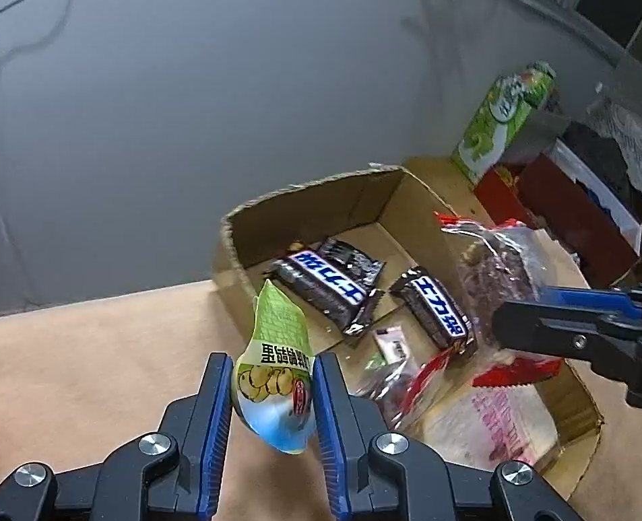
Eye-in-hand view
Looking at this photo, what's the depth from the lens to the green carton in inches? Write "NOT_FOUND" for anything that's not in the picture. About 31.4 inches.
